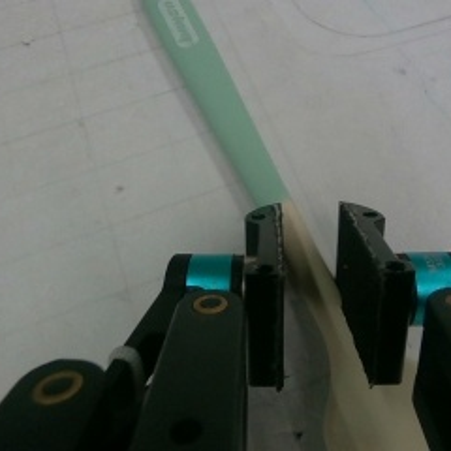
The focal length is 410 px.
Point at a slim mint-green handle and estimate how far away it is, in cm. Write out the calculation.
Pixel: (185, 36)
Edges: (199, 108), (236, 89)
Size in the image = √((236 - 199)² + (108 - 89)²) = 42 px
True size ≈ 1.4 cm
Distance = focal length · true size / size in the image = 410 · 1.4 / 42 = 13.7 cm
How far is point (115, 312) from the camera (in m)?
0.108
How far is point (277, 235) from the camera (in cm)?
8.3
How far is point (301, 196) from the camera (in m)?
0.121
